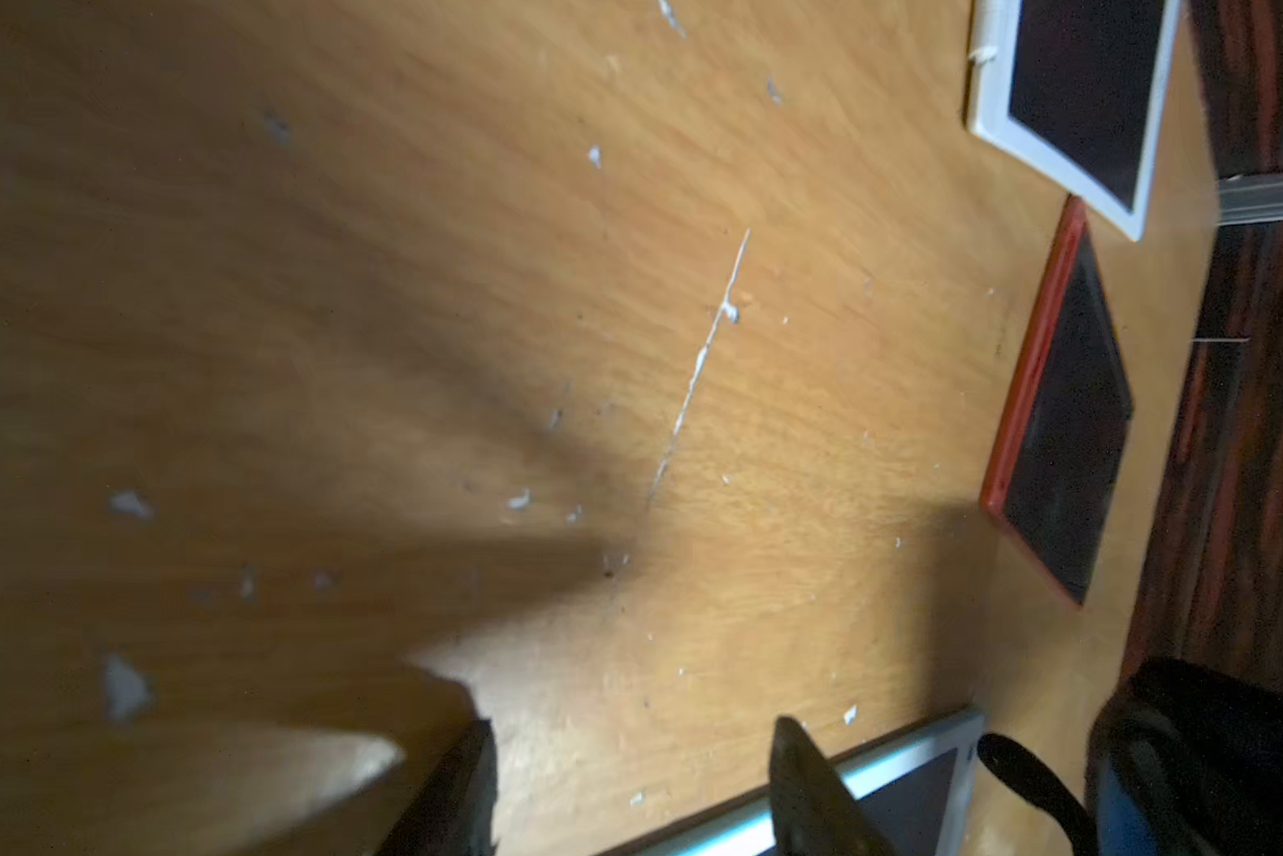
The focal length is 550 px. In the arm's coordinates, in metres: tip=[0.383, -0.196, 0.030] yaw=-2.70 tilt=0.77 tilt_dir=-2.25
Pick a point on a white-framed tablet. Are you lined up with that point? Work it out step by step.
White-framed tablet: at (1072, 68)
Where the gripper would land, going straight down: (562, 694)
Gap right in the picture ≈ 0.248 m
Gap up in the picture ≈ 0.167 m
Picture right, in the arm's axes = (cos(yaw), sin(yaw)) = (cos(-2.70), sin(-2.70)) = (-0.904, -0.427)
Picture up, in the arm's axes = (-sin(yaw), cos(yaw)) = (0.427, -0.904)
Move = gap right × picture right + gap up × picture up = 0.248 × (-0.904, -0.427) + 0.167 × (0.427, -0.904) = (-0.153, -0.257) m
Goal = tip + move = (0.383, -0.196) + (-0.153, -0.257) = (0.230, -0.453) m
Length of the move = √((-0.153)² + (-0.257)²) = 0.299 m
Lined up (within 0.02 m)? 0.299 ≥ 0.02, so no
